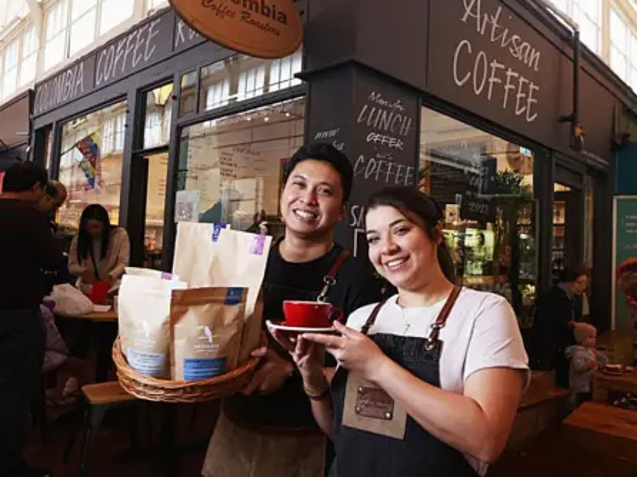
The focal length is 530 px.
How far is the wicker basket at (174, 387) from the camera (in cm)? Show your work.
Opposite edges: (111, 353), (255, 371)
Actual size: about 31.3 cm
Size in the image = sqrt((255 - 111)^2 + (371 - 353)^2) = 145 px
Depth = focal length * actual size / size in the image = 530 * 31.3 / 145 = 114.4 cm
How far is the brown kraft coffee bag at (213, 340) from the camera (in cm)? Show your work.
Opposite edges: (206, 287), (206, 379)
Actual size: about 20.0 cm
Size in the image = 379 - 287 = 92 px
Depth = focal length * actual size / size in the image = 530 * 20.0 / 92 = 115.2 cm
